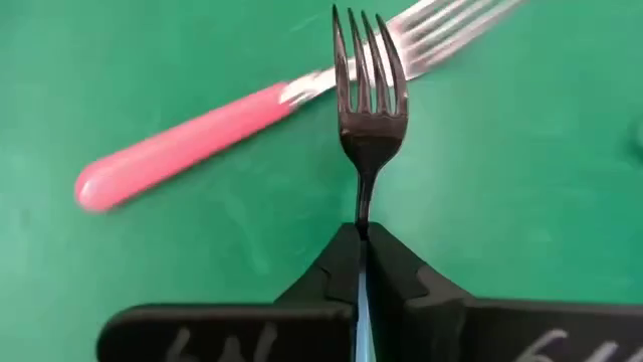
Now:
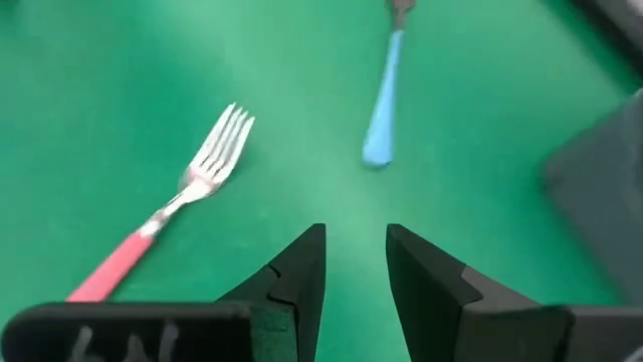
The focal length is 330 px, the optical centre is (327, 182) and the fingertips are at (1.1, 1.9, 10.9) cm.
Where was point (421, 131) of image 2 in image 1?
out of view
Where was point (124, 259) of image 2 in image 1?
[238, 122]
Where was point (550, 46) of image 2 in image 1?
out of view
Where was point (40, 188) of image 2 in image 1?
out of view
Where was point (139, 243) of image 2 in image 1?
[269, 110]
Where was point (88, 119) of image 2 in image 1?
out of view
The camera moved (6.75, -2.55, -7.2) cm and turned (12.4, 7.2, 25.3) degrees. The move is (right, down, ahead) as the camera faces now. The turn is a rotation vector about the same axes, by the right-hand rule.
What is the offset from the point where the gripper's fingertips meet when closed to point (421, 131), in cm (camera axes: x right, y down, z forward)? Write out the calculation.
Same point in image 1: out of view, so can't triangulate
Depth ≈ 24.0 cm
Right of the camera = (x − centre x) × depth ÷ focal length = (421 − 327) × 24.0 ÷ 330 = 6.8 cm
Down from the camera = (y − centre y) × depth ÷ focal length = (131 − 182) × 24.0 ÷ 330 = -3.7 cm
From the fingertips = (right, down, depth) − fingertips = (6.8, -3.7, 24.0) − (1.1, 1.9, 10.9) = (5.7, -5.6, 13.1) cm
Is that point where the fingertips would close? no
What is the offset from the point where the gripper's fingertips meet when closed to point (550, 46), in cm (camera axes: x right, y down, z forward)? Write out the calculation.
Same point in image 1: out of view, so can't triangulate
Depth ≈ 26.2 cm
Right of the camera ≈ 17.9 cm
Down from the camera ≈ -10.9 cm
From the fingertips = (right, down, depth) − fingertips = (17.9, -10.9, 26.2) − (1.1, 1.9, 10.9) = (16.8, -12.8, 15.3) cm
Is that point where the fingertips would close? no
